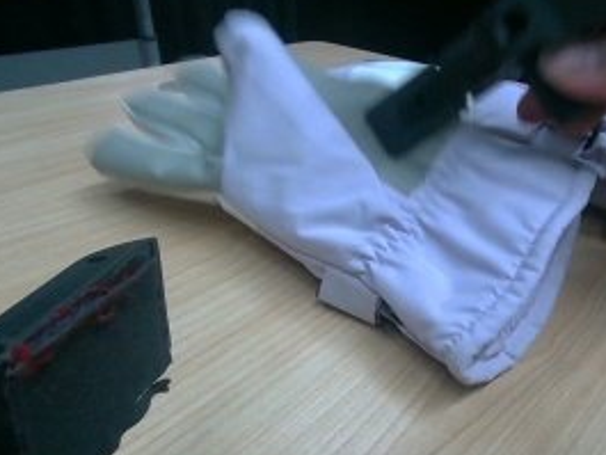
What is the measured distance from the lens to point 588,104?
0.554ft

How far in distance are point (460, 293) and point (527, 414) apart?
4.4cm

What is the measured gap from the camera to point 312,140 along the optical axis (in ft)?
0.692

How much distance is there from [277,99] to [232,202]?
49 millimetres

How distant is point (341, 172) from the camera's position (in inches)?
8.08

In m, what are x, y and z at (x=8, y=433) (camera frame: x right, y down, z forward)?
(-0.034, 0.024, 0.061)

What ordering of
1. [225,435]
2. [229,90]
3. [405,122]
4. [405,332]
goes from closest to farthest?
[225,435]
[405,332]
[405,122]
[229,90]

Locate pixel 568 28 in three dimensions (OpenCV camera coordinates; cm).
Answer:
(8.6, -6.5, 15.4)

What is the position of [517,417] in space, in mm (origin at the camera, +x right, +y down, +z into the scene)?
(69, 61, 151)

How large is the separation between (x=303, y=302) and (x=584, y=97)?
0.131 meters

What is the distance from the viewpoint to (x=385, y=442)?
0.480ft

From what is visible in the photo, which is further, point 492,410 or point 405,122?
point 405,122

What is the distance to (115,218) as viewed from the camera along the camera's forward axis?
0.886ft

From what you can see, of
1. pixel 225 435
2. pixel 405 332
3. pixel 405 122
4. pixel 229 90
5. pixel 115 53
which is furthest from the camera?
pixel 115 53

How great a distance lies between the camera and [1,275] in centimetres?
22.9

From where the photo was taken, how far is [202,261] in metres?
0.233

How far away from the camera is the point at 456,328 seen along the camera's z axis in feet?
0.517

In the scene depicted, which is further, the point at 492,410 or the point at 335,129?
the point at 335,129

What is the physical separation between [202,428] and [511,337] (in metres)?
0.107

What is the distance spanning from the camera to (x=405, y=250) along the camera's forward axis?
7.18 inches

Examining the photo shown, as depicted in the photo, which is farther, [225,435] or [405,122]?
[405,122]

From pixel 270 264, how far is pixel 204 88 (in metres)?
0.106

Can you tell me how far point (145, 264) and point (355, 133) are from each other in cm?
15.2
